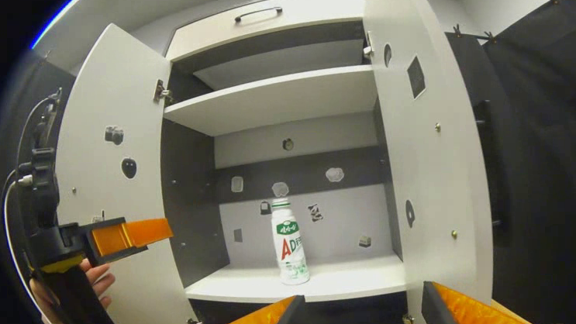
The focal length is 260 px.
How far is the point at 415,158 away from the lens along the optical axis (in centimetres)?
27.9

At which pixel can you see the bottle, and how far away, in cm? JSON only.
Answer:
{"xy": [290, 243], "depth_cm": 57.9}

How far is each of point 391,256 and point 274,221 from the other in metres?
0.375

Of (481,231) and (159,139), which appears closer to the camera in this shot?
(481,231)

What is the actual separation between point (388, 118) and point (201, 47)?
523mm

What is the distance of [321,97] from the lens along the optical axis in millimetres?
604

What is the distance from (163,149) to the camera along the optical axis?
595 mm

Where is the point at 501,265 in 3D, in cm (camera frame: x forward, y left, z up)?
(71.8, -94.4, -53.1)

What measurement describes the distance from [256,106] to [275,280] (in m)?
0.512

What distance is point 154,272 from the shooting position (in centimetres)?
45.7

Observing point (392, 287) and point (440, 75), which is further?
point (392, 287)

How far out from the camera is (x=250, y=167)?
0.857 m

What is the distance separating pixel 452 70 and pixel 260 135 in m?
0.736

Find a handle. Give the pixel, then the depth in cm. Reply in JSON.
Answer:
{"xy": [260, 12], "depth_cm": 55.4}

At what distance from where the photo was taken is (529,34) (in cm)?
58.6

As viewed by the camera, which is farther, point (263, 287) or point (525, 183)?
point (525, 183)

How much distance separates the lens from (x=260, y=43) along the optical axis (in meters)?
0.591

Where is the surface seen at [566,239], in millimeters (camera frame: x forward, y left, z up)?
(460, -1081, -327)

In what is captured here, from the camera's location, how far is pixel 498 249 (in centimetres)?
73.8
